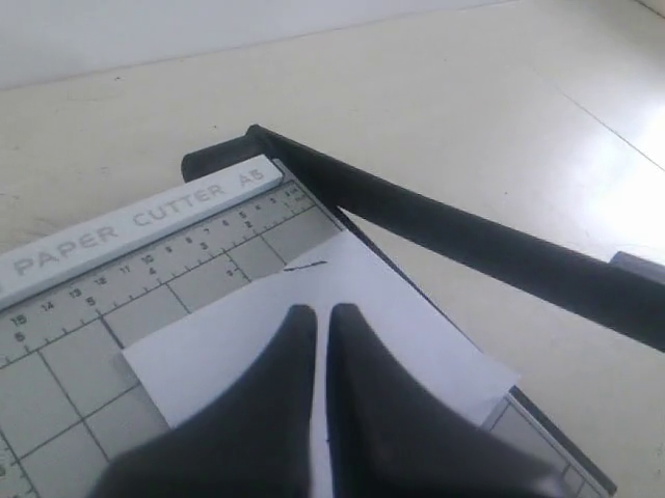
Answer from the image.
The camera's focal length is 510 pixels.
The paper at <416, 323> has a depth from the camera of 23.8 centimetres.
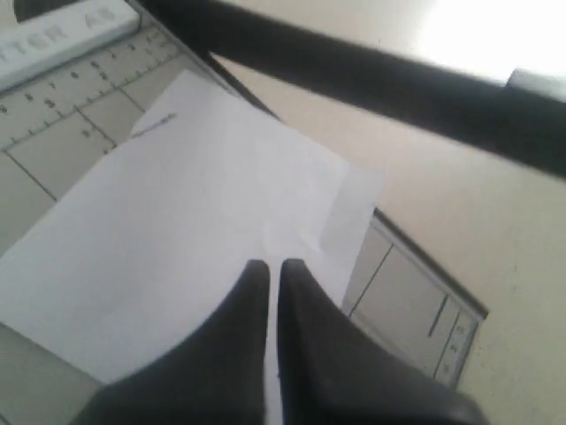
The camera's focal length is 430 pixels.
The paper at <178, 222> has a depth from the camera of 16.4 centimetres.
